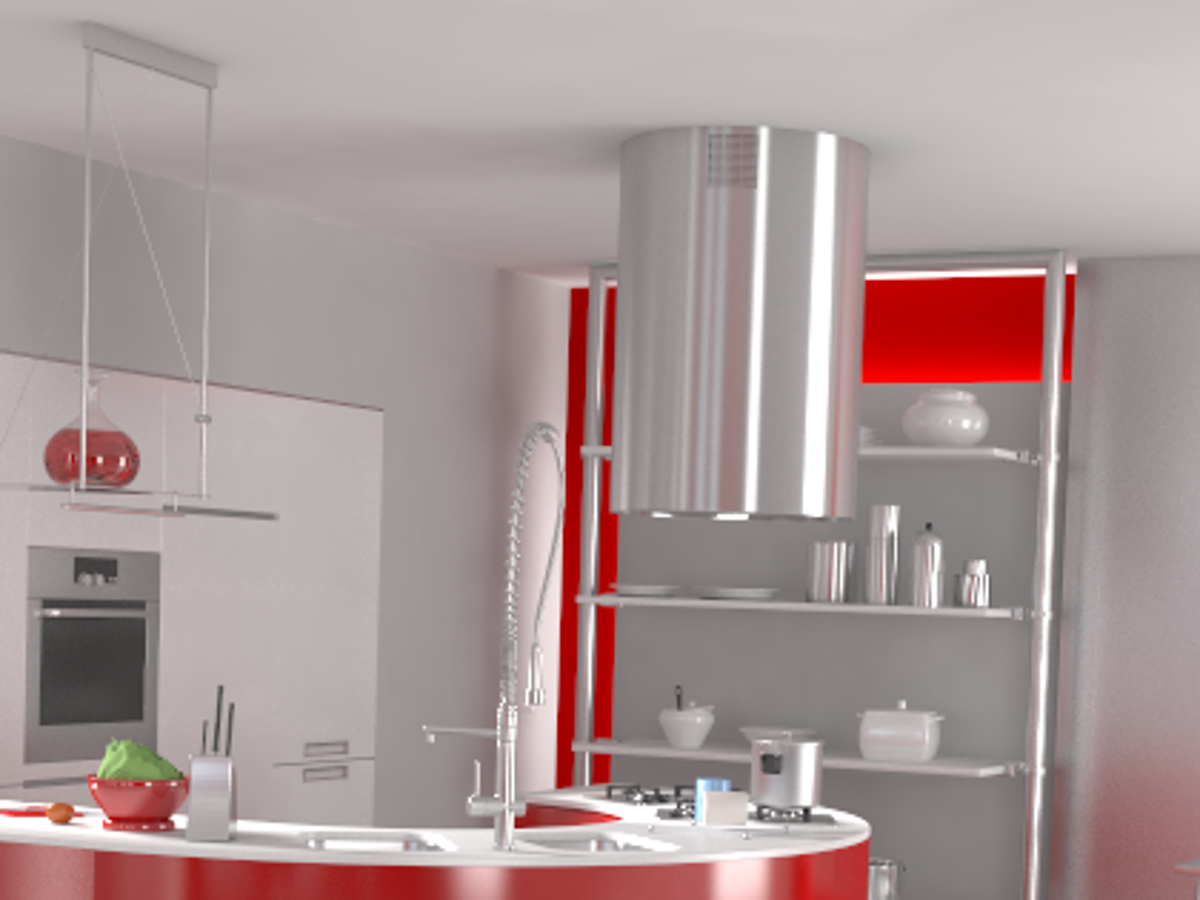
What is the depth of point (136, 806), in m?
5.560
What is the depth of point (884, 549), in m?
8.310
